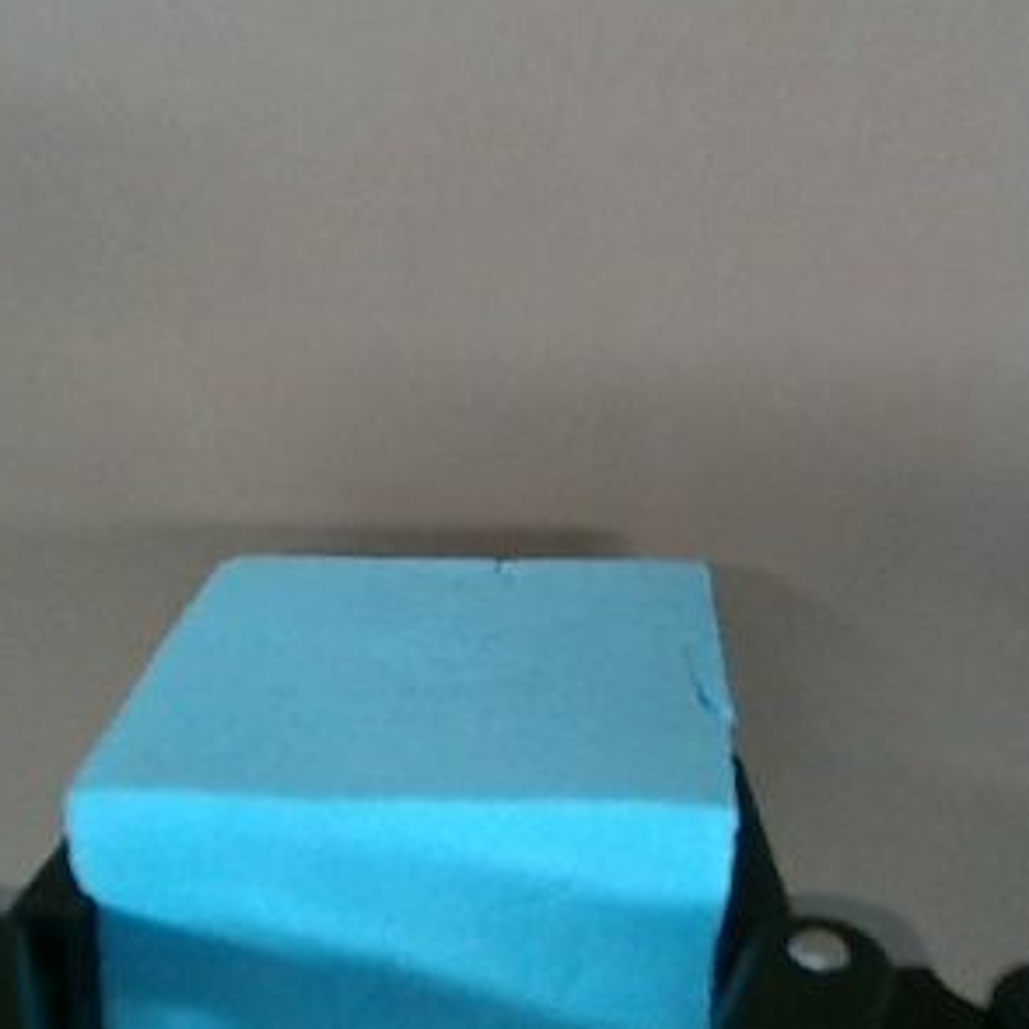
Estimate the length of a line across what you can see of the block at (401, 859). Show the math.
Physical span ≈ 5.9 cm
Edges: (75, 859), (729, 859)
Span in pixels = 729 − 75 = 654 px
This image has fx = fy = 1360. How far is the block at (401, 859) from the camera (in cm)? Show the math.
Depth = focal length × physical span ÷ span in pixels = 1360 × 5.9 ÷ 654 = 12.3 cm
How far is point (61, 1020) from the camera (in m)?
0.12
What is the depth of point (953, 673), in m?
0.19
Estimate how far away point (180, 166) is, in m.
0.19
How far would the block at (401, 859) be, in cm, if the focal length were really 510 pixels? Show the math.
Depth = focal length × physical span ÷ span in pixels = 510 × 5.9 ÷ 654 = 4.6 cm
